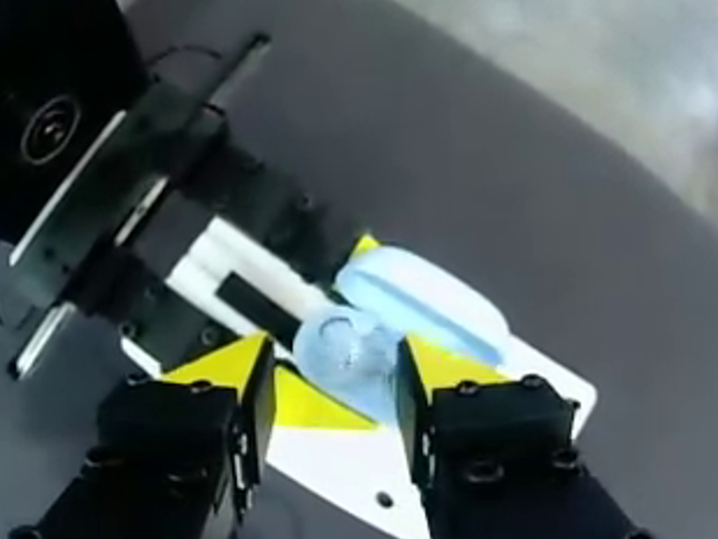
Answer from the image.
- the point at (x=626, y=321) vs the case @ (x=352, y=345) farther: point at (x=626, y=321)
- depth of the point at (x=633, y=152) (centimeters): 118.4
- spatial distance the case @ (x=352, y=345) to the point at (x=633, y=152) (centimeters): 133.9
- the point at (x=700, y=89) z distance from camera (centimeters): 124.9
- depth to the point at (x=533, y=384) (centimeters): 9.0
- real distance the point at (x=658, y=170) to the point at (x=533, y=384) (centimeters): 138.6
